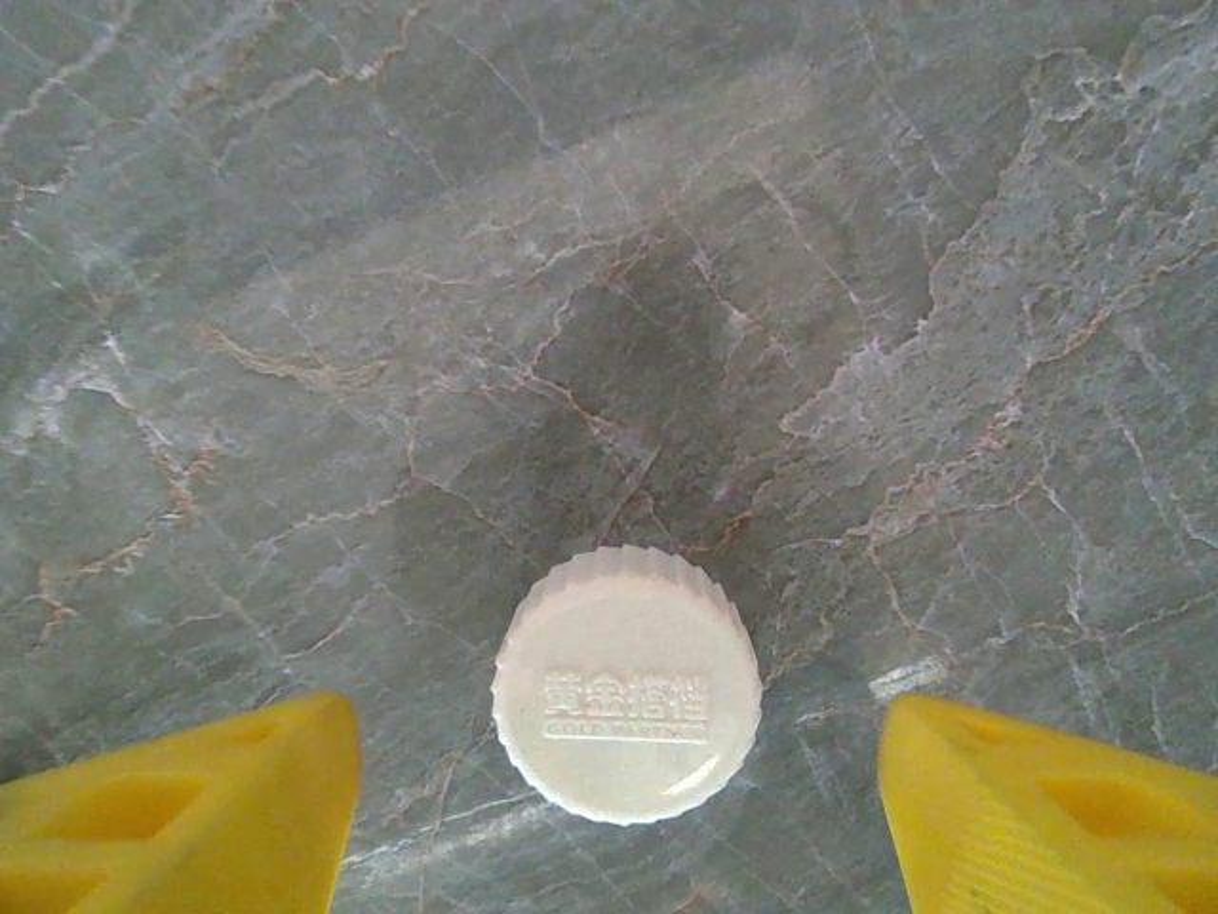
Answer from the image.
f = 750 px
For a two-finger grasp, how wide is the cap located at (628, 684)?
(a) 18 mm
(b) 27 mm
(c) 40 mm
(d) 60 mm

c

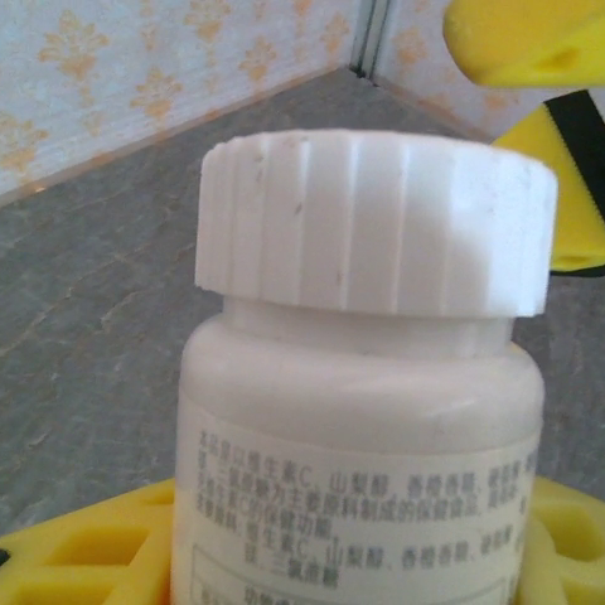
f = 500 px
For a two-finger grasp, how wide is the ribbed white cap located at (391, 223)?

17 mm

